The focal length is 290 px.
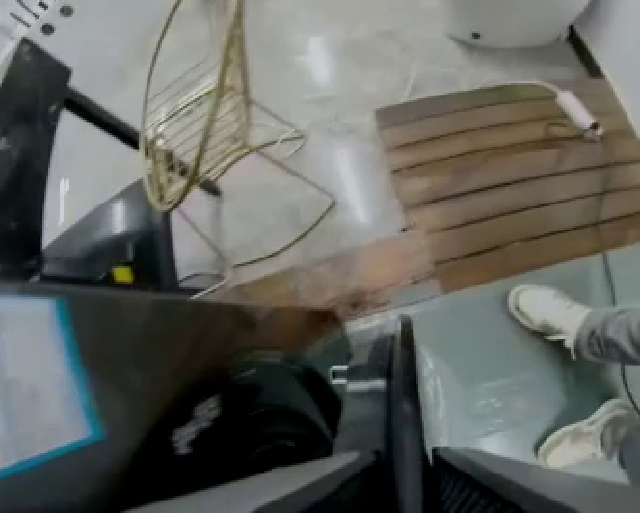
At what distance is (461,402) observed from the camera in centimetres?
54.9

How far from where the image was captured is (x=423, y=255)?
0.652 m

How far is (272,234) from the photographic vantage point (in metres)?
1.116

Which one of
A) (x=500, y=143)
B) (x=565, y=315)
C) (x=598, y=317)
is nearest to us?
(x=598, y=317)

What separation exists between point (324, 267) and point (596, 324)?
1.984ft

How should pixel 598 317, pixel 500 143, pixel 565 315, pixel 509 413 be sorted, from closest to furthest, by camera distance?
1. pixel 598 317
2. pixel 565 315
3. pixel 509 413
4. pixel 500 143

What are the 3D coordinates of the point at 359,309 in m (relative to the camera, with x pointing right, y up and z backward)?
(0.091, -0.124, -0.671)

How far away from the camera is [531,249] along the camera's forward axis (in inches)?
26.20

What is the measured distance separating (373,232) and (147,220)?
0.701 meters

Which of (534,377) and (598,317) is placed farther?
(534,377)

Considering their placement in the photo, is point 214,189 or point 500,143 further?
point 214,189

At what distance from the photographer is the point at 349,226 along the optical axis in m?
1.030

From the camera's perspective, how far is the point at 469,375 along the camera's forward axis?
56.0 centimetres

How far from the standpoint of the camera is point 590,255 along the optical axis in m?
0.545

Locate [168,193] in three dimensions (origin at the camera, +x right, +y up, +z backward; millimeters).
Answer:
(-380, 162, -731)

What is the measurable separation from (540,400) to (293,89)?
1.439m

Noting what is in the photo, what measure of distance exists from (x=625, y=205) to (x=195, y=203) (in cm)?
159.2

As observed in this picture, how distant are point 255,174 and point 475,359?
1.041 m

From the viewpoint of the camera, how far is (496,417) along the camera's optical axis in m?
0.515

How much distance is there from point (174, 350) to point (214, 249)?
1.049 metres

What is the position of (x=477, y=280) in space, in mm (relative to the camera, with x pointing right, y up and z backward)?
(413, -55, -693)

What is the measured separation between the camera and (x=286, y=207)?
1.122 meters
